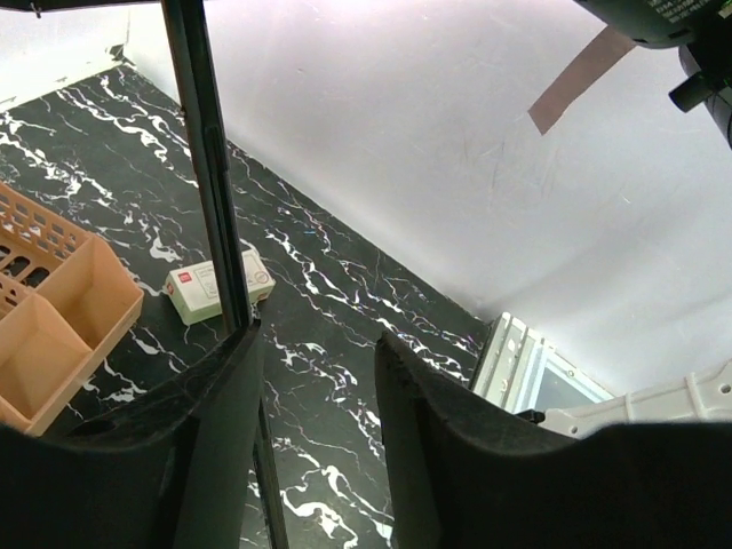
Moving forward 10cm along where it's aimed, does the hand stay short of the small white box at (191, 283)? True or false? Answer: true
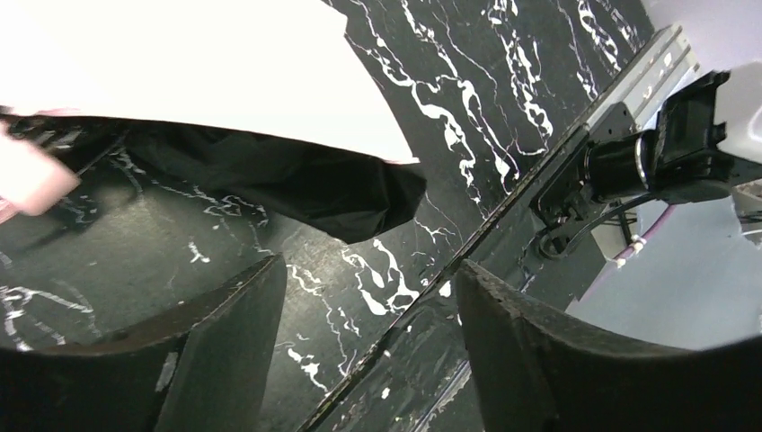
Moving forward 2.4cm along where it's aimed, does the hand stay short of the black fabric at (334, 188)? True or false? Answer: true
